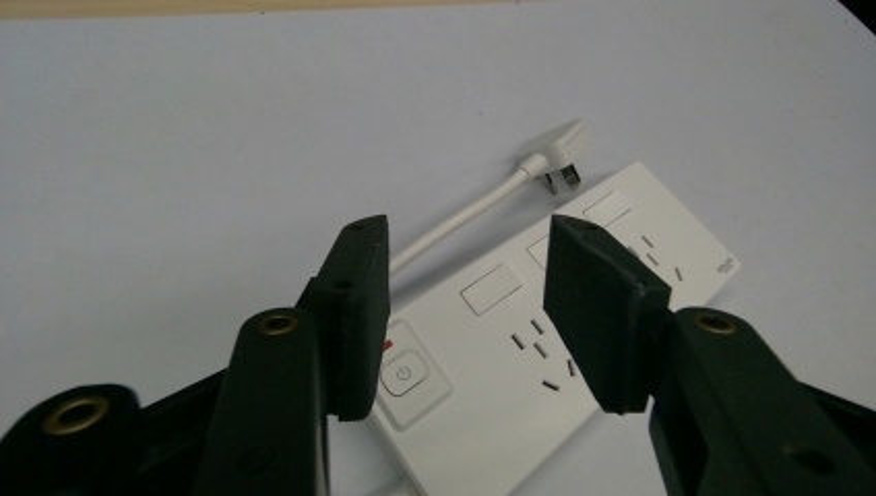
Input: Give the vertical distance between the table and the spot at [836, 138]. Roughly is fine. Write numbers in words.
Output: Zero centimetres.
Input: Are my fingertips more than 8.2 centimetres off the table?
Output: Yep.
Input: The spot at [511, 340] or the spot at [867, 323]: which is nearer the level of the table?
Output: The spot at [867, 323].
